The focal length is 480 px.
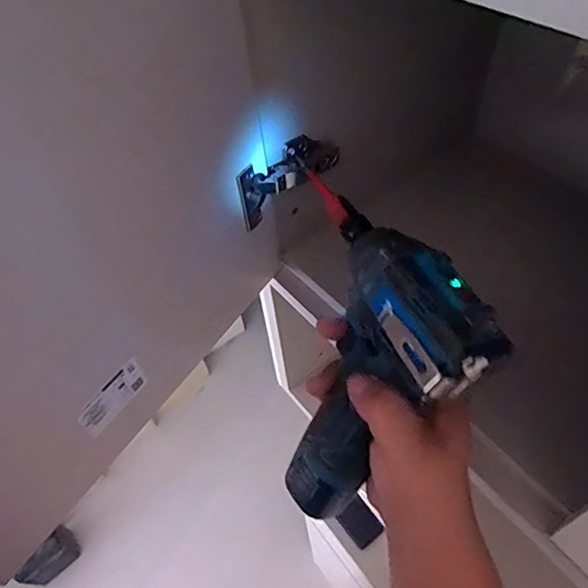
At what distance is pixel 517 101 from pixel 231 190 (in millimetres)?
377

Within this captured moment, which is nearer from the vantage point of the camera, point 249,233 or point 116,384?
point 116,384

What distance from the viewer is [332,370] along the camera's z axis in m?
0.336

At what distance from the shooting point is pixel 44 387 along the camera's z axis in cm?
34.9

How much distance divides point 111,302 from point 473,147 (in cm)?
47.7

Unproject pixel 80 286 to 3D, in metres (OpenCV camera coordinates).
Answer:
(-0.151, -0.005, 0.341)

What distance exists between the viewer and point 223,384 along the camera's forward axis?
7.786ft

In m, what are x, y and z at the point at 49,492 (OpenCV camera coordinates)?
(-0.181, 0.147, 0.361)

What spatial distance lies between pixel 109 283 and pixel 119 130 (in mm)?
114

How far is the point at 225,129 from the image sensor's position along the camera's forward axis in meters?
0.374

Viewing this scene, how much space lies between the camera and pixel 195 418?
232.6 cm

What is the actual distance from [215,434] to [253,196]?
6.667 ft

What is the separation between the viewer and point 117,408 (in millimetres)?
387

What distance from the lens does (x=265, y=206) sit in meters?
0.454

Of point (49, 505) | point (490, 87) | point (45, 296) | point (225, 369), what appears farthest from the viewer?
point (225, 369)

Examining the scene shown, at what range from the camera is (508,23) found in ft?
1.753

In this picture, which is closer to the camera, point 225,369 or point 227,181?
point 227,181

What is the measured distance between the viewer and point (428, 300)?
0.853 feet

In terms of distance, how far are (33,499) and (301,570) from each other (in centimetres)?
185.7

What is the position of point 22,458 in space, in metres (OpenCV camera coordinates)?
(-0.193, 0.116, 0.346)

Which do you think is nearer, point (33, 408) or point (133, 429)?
point (33, 408)

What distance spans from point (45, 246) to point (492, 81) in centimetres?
53.1

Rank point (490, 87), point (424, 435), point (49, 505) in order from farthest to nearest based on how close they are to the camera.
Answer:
point (490, 87) → point (49, 505) → point (424, 435)
